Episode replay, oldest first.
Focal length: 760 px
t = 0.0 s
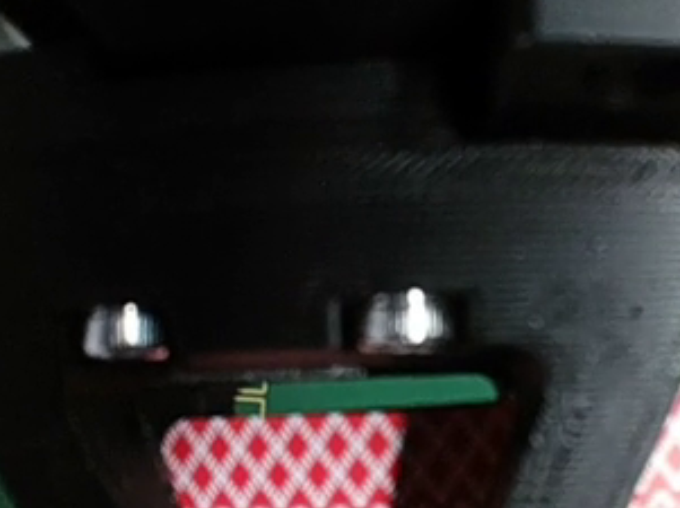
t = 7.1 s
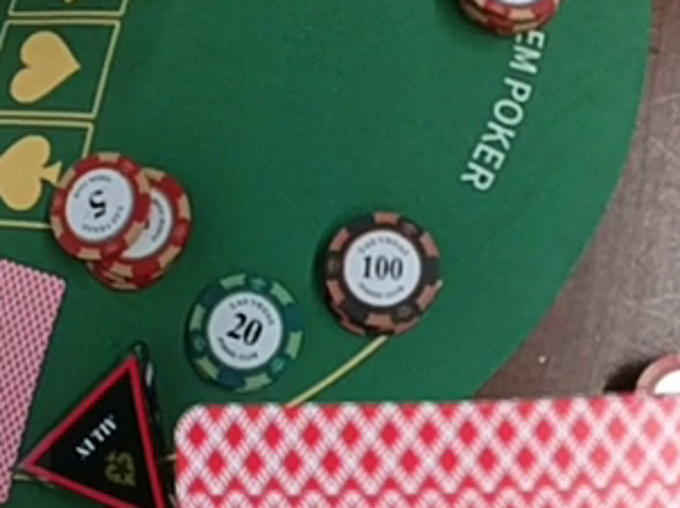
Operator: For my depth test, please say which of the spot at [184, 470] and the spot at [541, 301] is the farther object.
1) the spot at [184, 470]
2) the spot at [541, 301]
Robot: 2
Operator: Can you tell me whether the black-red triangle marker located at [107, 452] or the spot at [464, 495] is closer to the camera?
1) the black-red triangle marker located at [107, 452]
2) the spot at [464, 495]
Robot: 2
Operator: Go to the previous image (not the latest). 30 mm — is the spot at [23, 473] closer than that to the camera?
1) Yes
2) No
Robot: 2
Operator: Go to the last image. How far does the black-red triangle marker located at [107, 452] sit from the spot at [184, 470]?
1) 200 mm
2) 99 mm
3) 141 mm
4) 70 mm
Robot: 1
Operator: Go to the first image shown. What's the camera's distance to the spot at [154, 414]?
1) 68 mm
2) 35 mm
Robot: 1
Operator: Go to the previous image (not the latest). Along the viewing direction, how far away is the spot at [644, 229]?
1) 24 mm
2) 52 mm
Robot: 2
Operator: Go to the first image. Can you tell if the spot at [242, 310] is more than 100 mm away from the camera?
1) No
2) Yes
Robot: 1
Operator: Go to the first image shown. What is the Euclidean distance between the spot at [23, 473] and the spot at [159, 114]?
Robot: 30 mm.
